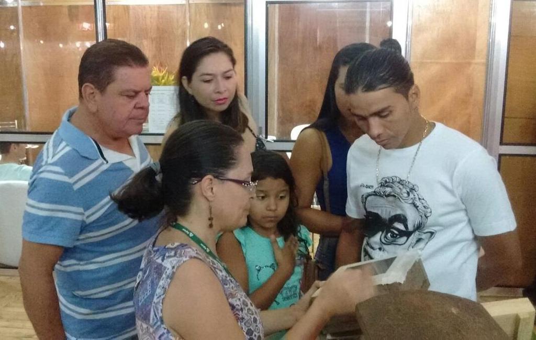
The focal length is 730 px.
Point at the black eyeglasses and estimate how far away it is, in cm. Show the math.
Pixel: (240, 182)
Edge pixels: (192, 181), (256, 185)
Span in the image = sqrt((256 - 192)^2 + (185 - 181)^2) = 64 px
Physical span ≈ 14.2 cm
Distance from the camera = focal length * physical span / span in the image = 730 * 14.2 / 64 = 162.0 cm
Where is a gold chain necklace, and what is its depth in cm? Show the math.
Pixel: (411, 161)
Edge pixels: (376, 177), (429, 122)
Span in the image = sqrt((429 - 376)^2 + (177 - 122)^2) = 76 px
Physical span ≈ 19.1 cm
Distance from the camera = focal length * physical span / span in the image = 730 * 19.1 / 76 = 183.5 cm
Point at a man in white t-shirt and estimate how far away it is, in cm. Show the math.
Pixel: (423, 186)
Edge pixels: (352, 64), (483, 289)
Span in the image = sqrt((483 - 352)^2 + (289 - 64)^2) = 260 px
Physical span ≈ 61.3 cm
Distance from the camera = focal length * physical span / span in the image = 730 * 61.3 / 260 = 172.1 cm
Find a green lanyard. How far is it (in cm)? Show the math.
Pixel: (200, 244)
Edge pixels: (175, 222), (233, 277)
Span in the image = sqrt((233 - 175)^2 + (277 - 222)^2) = 80 px
Physical span ≈ 17.1 cm
Distance from the camera = focal length * physical span / span in the image = 730 * 17.1 / 80 = 156.0 cm
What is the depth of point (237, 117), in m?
2.308
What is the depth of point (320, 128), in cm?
219.1
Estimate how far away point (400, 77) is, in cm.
171.8
